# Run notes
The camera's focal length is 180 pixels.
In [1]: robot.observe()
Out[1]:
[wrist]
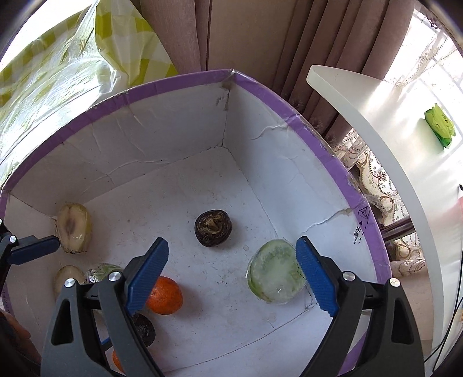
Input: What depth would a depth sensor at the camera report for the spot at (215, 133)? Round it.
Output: 21cm
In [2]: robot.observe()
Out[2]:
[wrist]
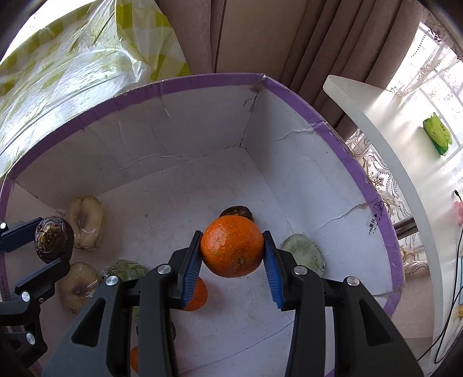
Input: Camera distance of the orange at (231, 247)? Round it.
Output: 10cm
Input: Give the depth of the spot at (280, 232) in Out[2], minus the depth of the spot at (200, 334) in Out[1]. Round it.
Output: 6cm
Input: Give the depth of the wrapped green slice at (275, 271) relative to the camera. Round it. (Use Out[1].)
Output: 15cm
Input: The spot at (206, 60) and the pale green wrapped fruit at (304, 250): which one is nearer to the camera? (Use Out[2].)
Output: The pale green wrapped fruit at (304, 250)
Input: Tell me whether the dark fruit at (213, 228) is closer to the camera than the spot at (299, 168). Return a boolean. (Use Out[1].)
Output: False
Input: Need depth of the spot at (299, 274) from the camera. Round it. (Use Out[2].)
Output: 7cm
